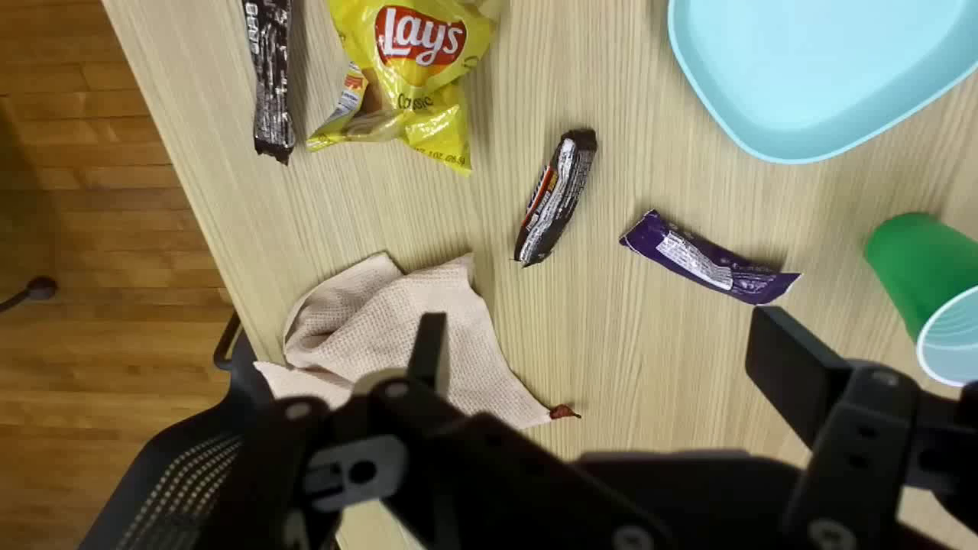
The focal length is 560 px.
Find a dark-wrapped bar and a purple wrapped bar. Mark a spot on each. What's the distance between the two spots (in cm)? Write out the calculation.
Dark-wrapped bar: at (555, 198), depth ≈ 44.5 cm
Purple wrapped bar: at (707, 260), depth ≈ 46.4 cm
Gap across the image ≈ 13.7 cm
Depth gap = 46.4 - 44.5 = 1.9 cm
Straight-line distance = sqrt(gap across the image^2 + depth gap^2) = sqrt(13.7^2 + 1.9^2) = 13.8 cm
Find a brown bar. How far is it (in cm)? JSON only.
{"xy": [272, 77], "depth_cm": 41.6}
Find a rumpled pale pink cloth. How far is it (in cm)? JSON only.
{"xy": [381, 305], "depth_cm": 52.2}
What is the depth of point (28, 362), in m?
1.834
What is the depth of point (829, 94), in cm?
40.2
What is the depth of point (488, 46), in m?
0.416
